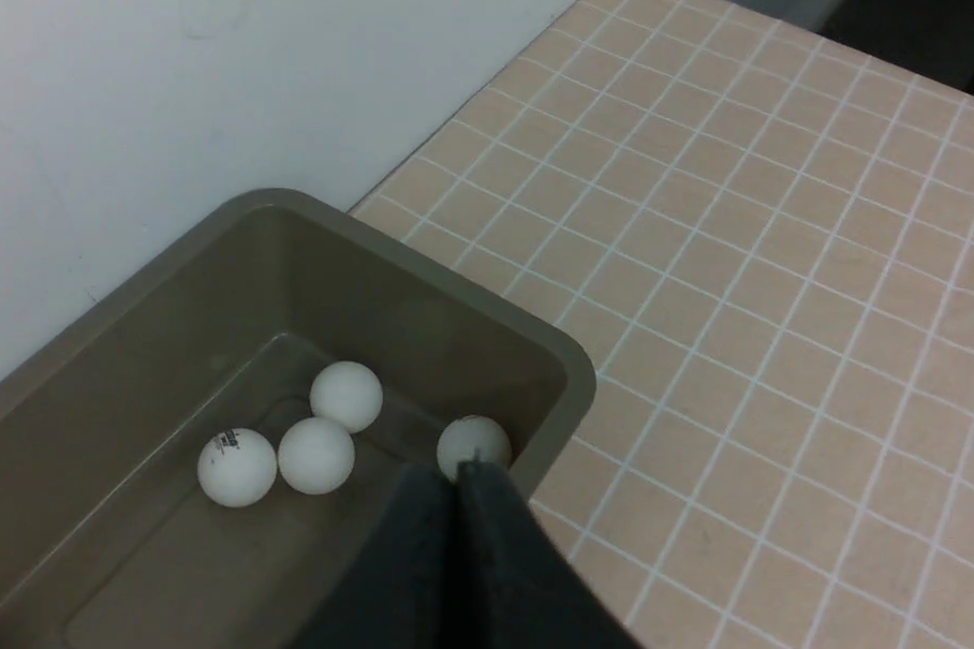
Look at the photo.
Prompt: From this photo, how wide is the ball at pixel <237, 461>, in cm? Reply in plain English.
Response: Roughly 4.0 cm.

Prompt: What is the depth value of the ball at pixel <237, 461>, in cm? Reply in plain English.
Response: I'd say 49.3 cm.

